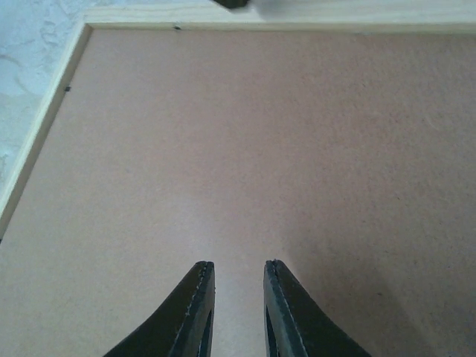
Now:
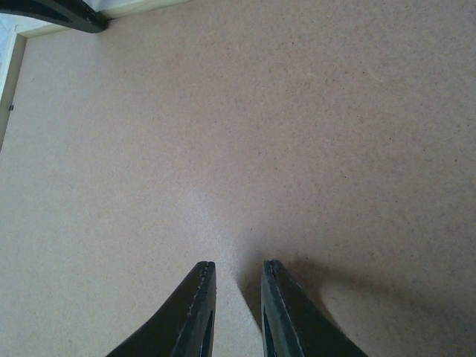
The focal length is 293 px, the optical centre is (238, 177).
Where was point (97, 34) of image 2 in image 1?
[172, 40]
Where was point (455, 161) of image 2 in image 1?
out of view
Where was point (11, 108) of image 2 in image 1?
[67, 89]
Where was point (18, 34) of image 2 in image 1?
[86, 24]
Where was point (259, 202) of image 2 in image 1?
[319, 208]
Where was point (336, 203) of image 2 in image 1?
[388, 218]
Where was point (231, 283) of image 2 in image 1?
hidden
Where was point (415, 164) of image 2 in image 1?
[458, 197]
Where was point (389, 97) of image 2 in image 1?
[442, 142]
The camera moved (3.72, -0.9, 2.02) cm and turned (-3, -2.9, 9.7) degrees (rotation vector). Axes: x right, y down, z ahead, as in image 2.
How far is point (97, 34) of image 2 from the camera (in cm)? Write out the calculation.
In image 1: (172, 40)
Lens distortion: small
With the camera's turn undone = (172, 40) rotated by (3, 2.9, -9.7) degrees = (162, 35)
Disparity in x = 162 − 97 = 65 px
Pixels from centre = 162 − 238 = -76 px
Depth = (focal length × move right − pixels from centre × move ahead) ÷ disparity = (293 × 3.72 − (-76) × 2.02) ÷ 65 = (1089.96 − (-153.52)) ÷ 65 = 1243.48 ÷ 65 = 19.1 cm
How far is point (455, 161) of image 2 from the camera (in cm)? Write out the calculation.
In image 1: out of view, so can't triangulate
Depth ≈ 8.2 cm
